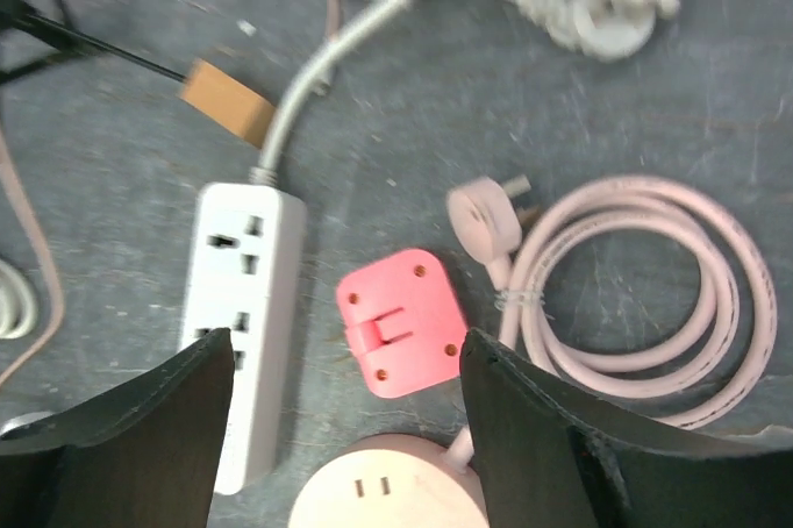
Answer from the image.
- How far off is the pink plug at [400, 322] from whoever took this picture? Use cm. No need to be exact. Use a full sentence.
- The camera is separated from the pink plug at [400, 322] by 24 cm.
- Judging by the image, how wide do you think the pink plug at [400, 322] is? Use cm. No need to be exact. Use a full sentence.
- To fit around the pink plug at [400, 322], the fingers should spread 6 cm.
- Give me the depth of the white power strip at [238, 315]. Use cm. No need to be exact. Use a full sentence.
- Seen from the camera, the white power strip at [238, 315] lies at a depth of 26 cm.
- What's the depth to the round pink socket at [390, 506]? Use cm. No need to be exact. Use a full sentence.
- In this image, the depth of the round pink socket at [390, 506] is roughly 23 cm.
- how far the white power strip at [238, 315] from the round pink socket at [390, 506]
Use cm. No need to be exact. Use a full sentence.
- The estimated distance from the round pink socket at [390, 506] to the white power strip at [238, 315] is 12 cm.
